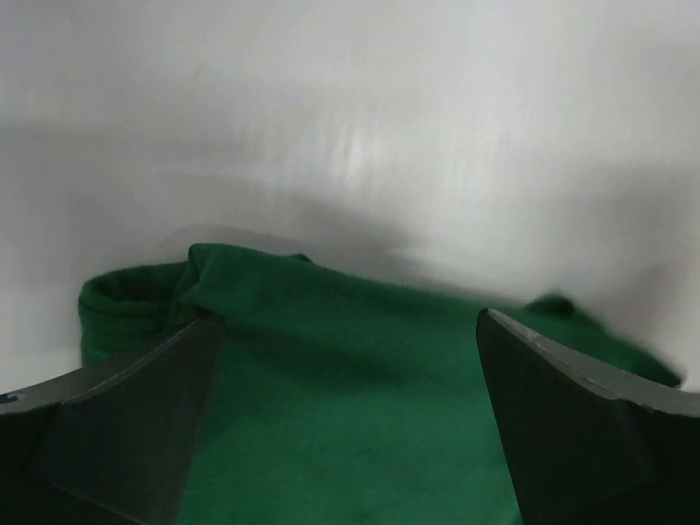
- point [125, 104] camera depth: 12.8cm
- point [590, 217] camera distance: 19.9cm
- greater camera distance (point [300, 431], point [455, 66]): Point [300, 431]
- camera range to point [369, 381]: 18.0cm
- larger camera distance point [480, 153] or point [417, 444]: Point [417, 444]
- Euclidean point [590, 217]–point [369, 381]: 12.7cm
